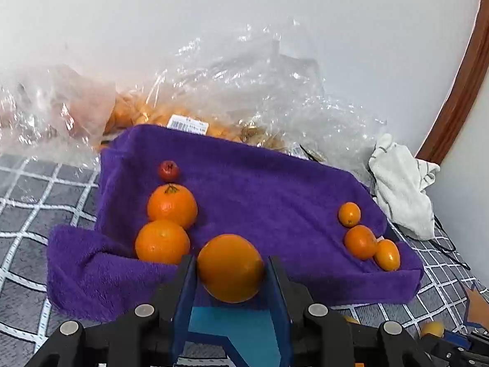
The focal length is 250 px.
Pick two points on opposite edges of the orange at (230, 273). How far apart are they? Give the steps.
True size ≈ 3.4 cm
Opposite edges: (230, 234), (230, 303)
Size in the image = 303 − 234 = 69 px
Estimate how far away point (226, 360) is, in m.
0.145
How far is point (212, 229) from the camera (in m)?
0.236
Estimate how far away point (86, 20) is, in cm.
29.3
